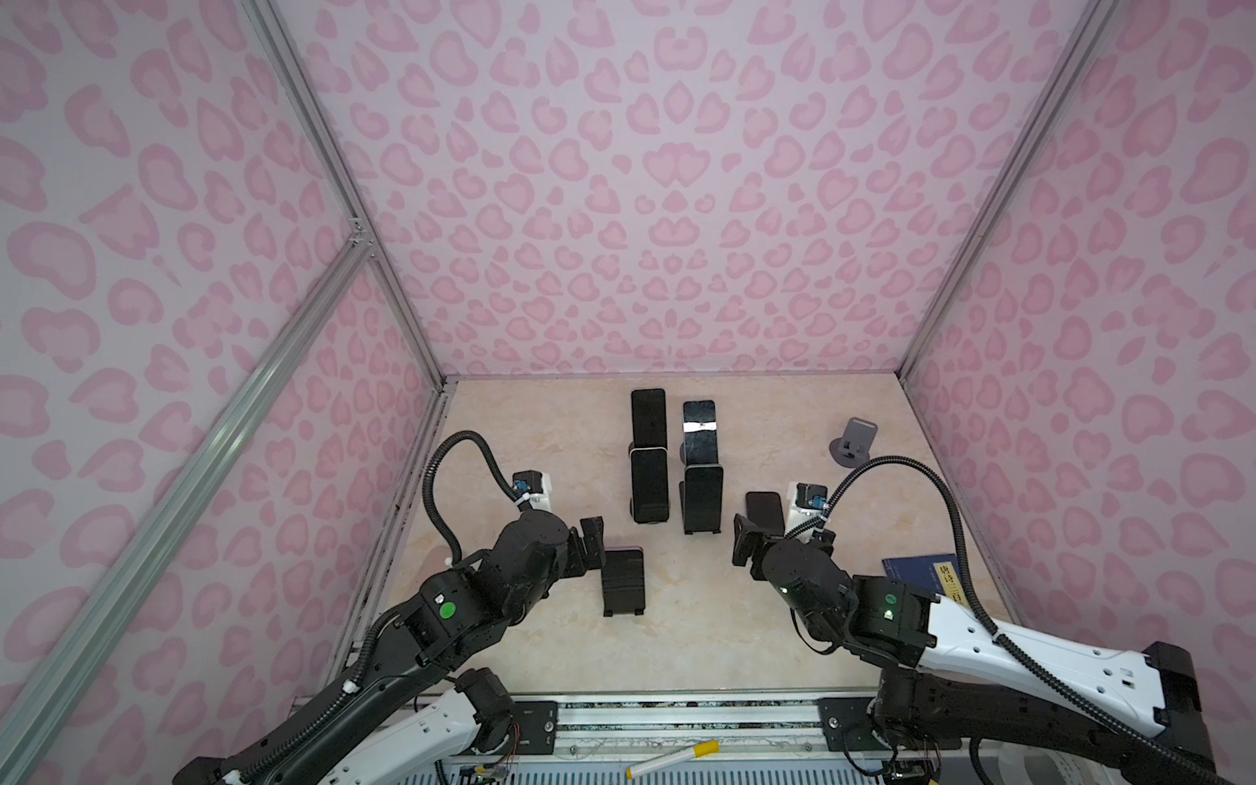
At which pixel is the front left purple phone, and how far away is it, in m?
(621, 574), 0.804 m
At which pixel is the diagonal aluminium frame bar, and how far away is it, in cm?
(354, 250), 89.2 cm
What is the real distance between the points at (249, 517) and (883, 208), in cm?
120.1
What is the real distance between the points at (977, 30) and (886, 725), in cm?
101.7
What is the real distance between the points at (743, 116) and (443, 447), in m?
0.74
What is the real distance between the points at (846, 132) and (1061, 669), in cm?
82.8
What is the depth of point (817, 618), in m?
0.55
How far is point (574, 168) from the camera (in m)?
0.89
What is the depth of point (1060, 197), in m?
0.81
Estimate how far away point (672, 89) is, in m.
0.80
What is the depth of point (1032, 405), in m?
0.89
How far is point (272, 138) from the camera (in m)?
0.73
